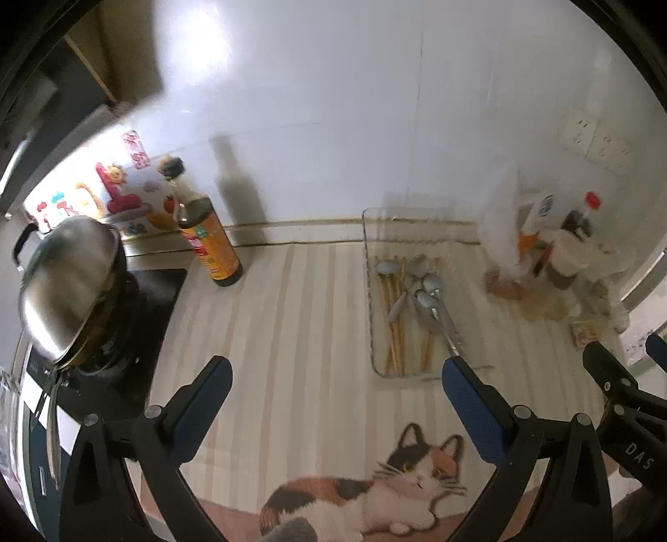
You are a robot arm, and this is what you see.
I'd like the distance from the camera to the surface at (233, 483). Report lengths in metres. 0.246 m
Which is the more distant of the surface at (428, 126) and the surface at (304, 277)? The surface at (304, 277)
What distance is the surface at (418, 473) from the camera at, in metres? 0.247 m
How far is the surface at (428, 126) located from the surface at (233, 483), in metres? 0.561 m
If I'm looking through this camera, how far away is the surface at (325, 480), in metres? 0.252 m
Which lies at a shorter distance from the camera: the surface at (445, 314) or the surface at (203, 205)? The surface at (203, 205)
